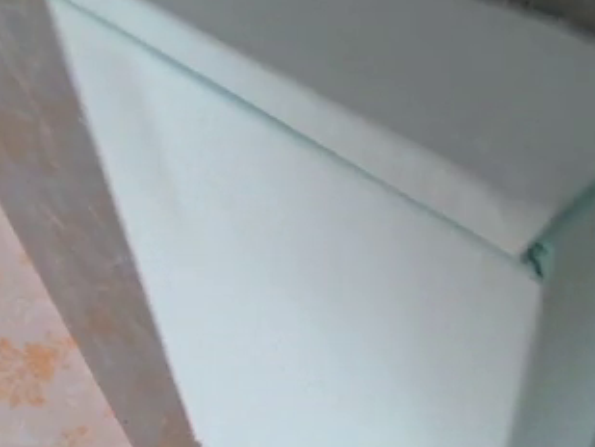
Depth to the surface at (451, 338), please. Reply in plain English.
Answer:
The scene depth at the surface at (451, 338) is 9.9cm.
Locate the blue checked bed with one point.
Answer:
The camera can't see the blue checked bed from here.
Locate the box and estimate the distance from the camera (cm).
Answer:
(351, 284), 11.1cm
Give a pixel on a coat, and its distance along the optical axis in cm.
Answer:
I can't tell, because I don't see any coat.
